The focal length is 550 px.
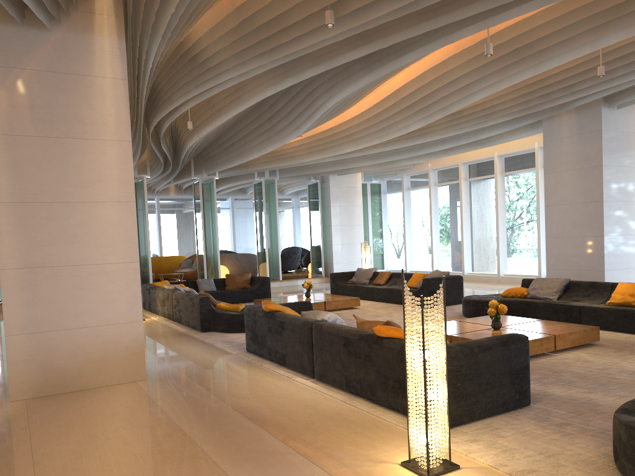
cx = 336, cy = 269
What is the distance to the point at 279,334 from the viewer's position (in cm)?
606

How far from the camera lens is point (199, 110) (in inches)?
389

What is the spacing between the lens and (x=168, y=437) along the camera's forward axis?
4.02m

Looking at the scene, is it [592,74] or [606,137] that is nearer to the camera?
[592,74]

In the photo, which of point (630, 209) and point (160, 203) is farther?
point (160, 203)

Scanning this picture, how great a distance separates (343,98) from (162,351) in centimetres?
470

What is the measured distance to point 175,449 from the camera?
378cm

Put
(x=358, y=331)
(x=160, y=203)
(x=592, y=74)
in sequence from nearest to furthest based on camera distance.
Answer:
(x=358, y=331)
(x=592, y=74)
(x=160, y=203)

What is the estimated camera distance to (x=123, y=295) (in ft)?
18.6

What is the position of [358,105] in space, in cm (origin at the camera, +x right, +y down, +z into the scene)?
(45, -331, 1110)

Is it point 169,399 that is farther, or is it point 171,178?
point 171,178

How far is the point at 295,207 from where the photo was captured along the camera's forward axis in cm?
2564

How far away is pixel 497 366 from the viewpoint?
13.4 ft

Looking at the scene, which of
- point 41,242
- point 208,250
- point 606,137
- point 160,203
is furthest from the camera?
point 160,203

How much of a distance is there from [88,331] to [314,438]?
2.91 metres

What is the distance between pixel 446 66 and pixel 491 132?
4.09m

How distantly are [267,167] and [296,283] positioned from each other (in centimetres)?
408

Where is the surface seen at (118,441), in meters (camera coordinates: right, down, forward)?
(-1.58, 1.24, 3.98)

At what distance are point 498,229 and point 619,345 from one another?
897 cm

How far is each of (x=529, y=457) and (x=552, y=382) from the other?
1.83 metres

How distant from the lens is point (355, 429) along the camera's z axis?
402 cm

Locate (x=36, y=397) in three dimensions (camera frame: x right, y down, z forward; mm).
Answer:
(-2886, 1232, 5296)

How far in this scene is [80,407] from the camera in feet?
16.1
